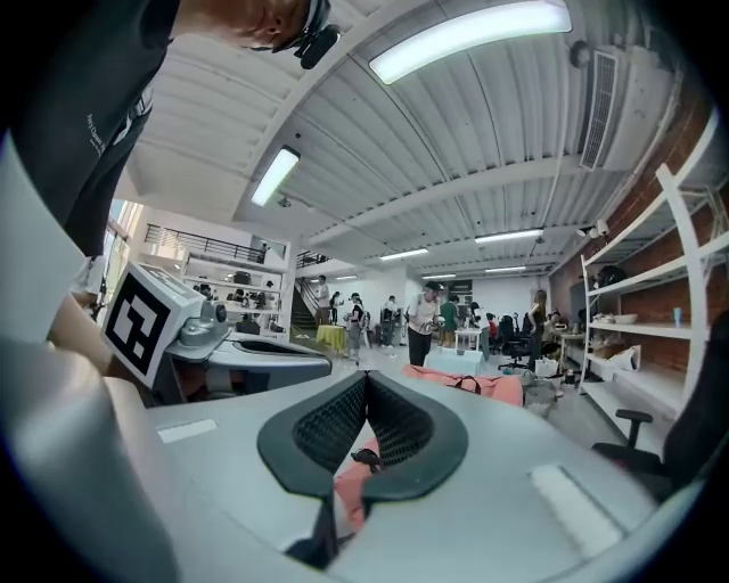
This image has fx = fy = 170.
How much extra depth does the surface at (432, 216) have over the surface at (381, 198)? roughly 0.39 metres
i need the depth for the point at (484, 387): roughly 0.68 metres
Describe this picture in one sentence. A wide, fisheye view over a gripper's dark jaws shows a busy workshop-like room with people standing about, white shelves on the right and long lights on a white ceiling.
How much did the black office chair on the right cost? The photo doesn't show what the chair cost, so I can't tell.
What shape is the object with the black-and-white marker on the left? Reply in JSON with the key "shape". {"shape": "cube"}
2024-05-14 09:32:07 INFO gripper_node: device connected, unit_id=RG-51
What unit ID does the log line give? RG-51
